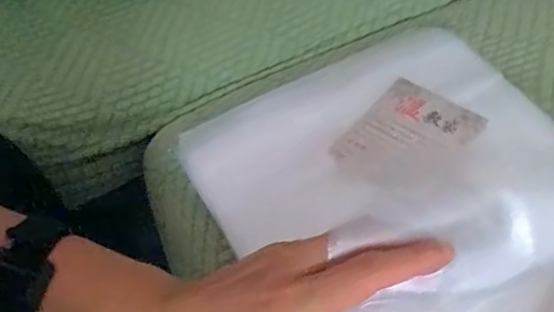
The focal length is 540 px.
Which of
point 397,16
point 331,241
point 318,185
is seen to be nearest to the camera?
point 331,241

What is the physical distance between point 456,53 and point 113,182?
340 mm

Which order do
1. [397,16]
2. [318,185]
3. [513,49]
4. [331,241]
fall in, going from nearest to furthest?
1. [331,241]
2. [318,185]
3. [513,49]
4. [397,16]

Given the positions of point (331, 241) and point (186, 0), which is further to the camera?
point (186, 0)

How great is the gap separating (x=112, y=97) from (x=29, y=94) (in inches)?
2.80

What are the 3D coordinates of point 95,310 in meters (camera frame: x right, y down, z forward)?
(-0.102, 0.087, 0.303)

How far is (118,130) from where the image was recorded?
0.484 meters

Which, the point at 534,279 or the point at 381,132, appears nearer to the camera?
the point at 534,279

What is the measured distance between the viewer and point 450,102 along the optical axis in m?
0.425

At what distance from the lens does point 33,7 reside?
52.6 centimetres

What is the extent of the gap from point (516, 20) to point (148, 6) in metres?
0.344

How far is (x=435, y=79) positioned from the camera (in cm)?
44.2

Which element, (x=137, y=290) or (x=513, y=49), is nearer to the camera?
(x=137, y=290)

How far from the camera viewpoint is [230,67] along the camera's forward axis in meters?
0.504

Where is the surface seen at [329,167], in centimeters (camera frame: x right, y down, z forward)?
(3.9, 0.9, 40.1)

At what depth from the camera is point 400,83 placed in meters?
0.444

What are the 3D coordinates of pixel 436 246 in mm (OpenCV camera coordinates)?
(83, 47, 283)

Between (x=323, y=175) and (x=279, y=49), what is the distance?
163 millimetres

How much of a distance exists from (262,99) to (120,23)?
0.543ft

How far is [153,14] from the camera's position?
502 millimetres

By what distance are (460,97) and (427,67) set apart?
0.043m

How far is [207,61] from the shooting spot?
0.500 metres

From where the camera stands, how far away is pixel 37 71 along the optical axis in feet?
1.586
